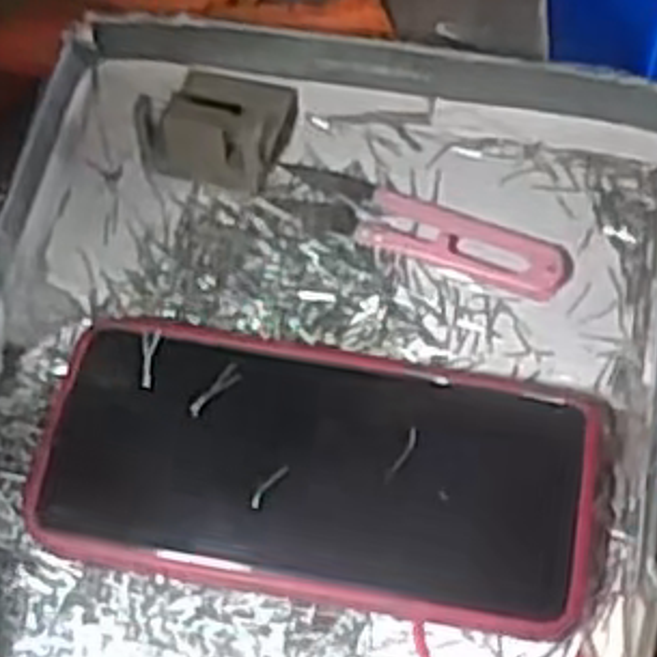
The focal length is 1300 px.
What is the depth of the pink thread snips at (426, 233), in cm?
43.0
